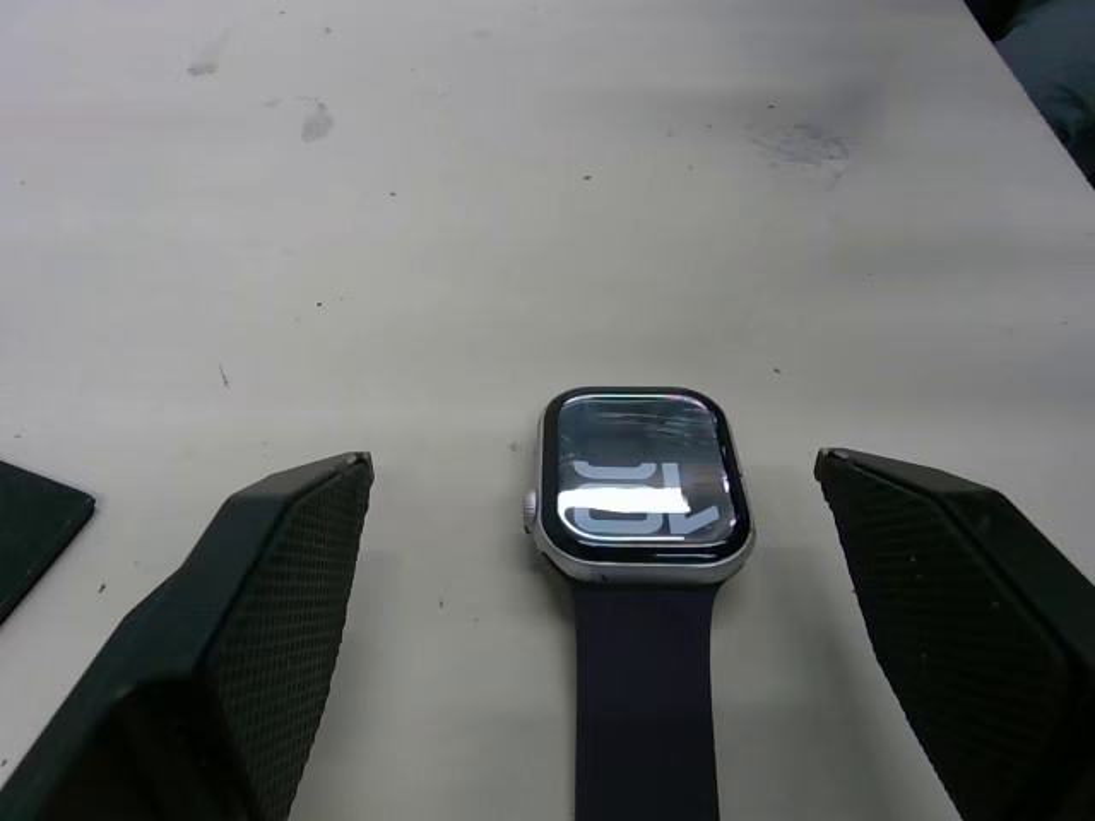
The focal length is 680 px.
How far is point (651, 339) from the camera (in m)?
0.15
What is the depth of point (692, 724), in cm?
9.9
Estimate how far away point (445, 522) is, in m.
0.12
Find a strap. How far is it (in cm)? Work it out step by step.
Pixel: (644, 756)
Edge pixels: (577, 701), (710, 701)
Span in the image = 710 - 577 = 133 px
Actual span ≈ 2.0 cm
Distance = focal length * actual span / span in the image = 680 * 2.0 / 133 = 10.2 cm
